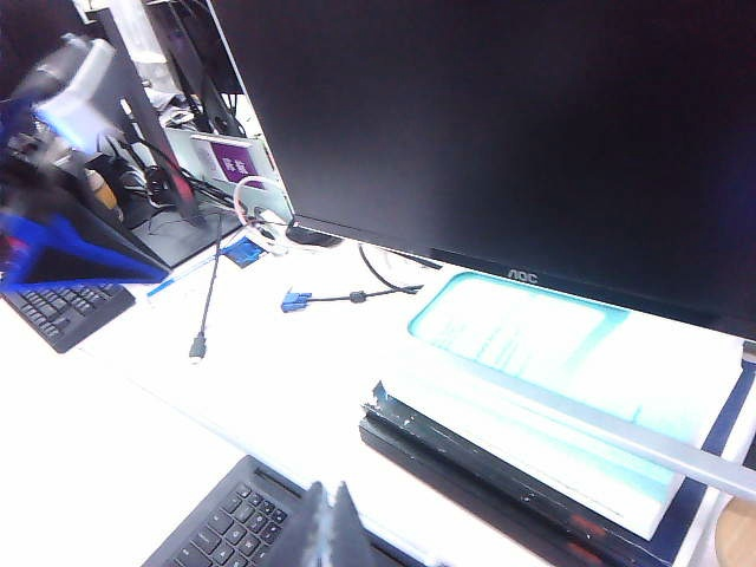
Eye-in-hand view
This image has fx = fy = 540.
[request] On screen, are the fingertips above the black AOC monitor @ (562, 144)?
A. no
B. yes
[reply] A. no
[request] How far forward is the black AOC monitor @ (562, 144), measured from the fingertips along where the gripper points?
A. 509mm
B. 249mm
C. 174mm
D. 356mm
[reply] B. 249mm
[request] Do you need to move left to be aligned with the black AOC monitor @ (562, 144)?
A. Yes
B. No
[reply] B. No
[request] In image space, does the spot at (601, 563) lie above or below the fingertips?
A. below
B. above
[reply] A. below
